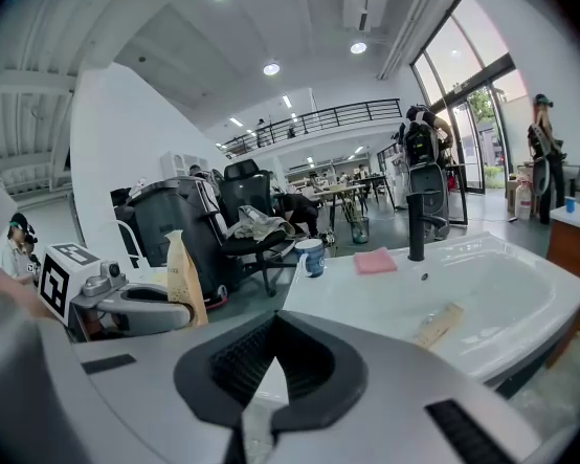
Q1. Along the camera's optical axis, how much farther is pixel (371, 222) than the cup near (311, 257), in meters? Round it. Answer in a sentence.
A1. My estimate is 2.1 m.

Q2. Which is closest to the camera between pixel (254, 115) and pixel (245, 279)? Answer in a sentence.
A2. Pixel (245, 279) is nearer.

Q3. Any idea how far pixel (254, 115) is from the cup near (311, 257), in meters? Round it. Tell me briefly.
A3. Just about 6.8 m.

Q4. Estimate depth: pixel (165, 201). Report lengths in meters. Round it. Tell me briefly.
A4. Approximately 0.9 m.

